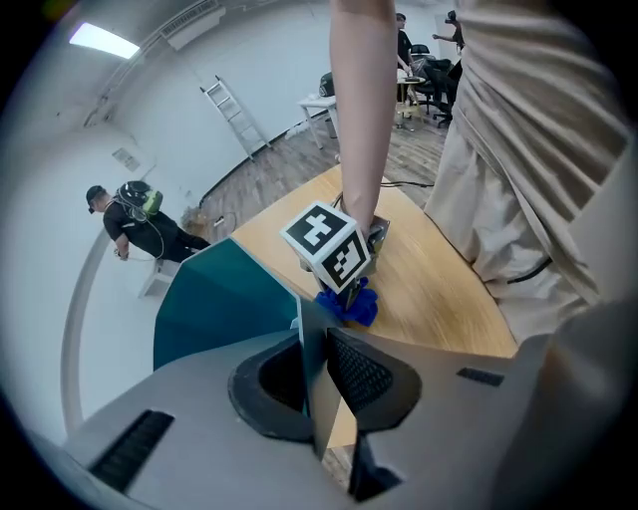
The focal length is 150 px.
Give the range difference of the point at (236, 147) relative to the point at (416, 338). Answer in inches.
Answer: Approximately 98.9 inches
how far away is the cloth @ (350, 304) from the camera in this shot
Answer in inches.
Answer: Approximately 10.5 inches
i need the depth for the point at (429, 290)
Answer in inches.
Answer: Approximately 12.0 inches
Depth-wise, the point at (350, 196) or the point at (303, 150): which comes first?
Answer: The point at (350, 196)
camera to the point at (442, 279) longer than camera to the point at (360, 201)?
Answer: Yes
